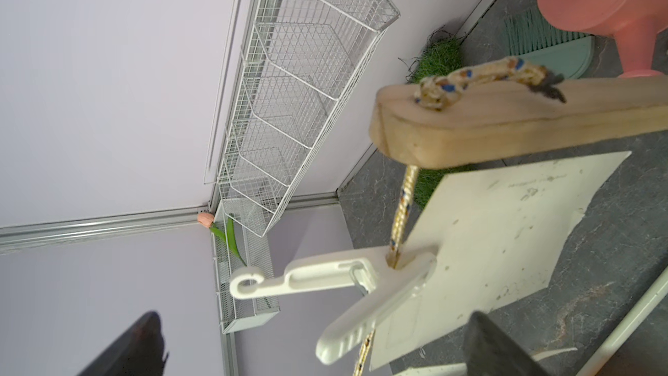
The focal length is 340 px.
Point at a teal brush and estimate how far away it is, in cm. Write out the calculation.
Location: (550, 47)
Edges: (503, 22), (591, 58)
Span in the image = sqrt((591 - 503)**2 + (58 - 22)**2) = 95 px
Real span ~ 13.7 cm
Depth = focal length * real span / span in the image = 340 * 13.7 / 95 = 49.0 cm
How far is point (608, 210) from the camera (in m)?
0.433
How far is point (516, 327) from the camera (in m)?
0.548
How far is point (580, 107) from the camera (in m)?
0.115
